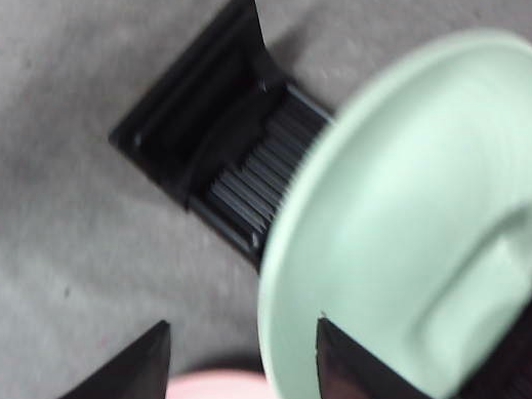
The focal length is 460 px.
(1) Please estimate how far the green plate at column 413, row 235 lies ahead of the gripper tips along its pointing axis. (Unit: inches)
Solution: 4.6 in
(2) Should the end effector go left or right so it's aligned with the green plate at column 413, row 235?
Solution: right
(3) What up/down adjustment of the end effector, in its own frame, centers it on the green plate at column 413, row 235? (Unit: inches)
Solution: 0.8 in down
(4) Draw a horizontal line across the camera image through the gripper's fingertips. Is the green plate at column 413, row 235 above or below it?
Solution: above
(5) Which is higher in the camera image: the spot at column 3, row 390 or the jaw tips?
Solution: the jaw tips
